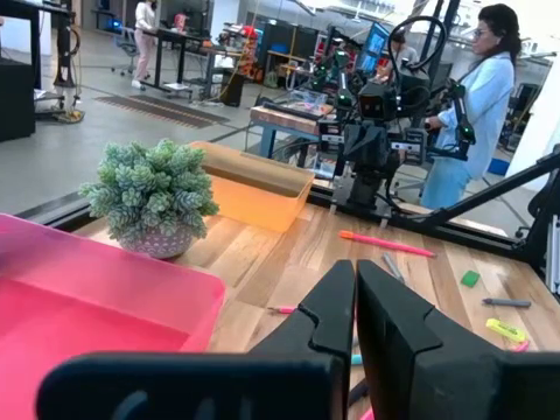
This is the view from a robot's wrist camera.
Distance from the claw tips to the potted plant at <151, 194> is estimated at 372 millimeters.
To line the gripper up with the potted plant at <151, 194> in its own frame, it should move 205 millimeters to the left and 67 millimeters down.
